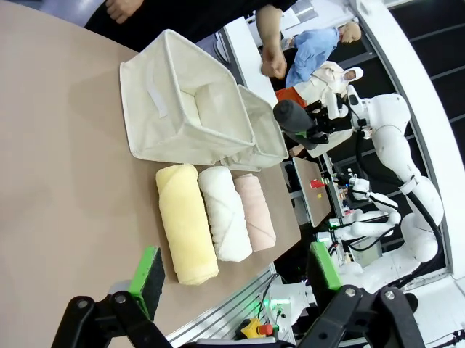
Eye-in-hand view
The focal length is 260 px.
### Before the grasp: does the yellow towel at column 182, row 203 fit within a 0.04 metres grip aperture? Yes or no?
no

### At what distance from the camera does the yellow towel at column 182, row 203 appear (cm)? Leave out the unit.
44.1

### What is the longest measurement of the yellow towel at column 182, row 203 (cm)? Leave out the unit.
21.0

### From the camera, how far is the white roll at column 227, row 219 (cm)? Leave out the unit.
54.9

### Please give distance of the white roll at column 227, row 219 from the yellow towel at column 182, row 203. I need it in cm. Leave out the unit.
13.8

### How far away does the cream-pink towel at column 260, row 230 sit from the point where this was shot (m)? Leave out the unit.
0.688

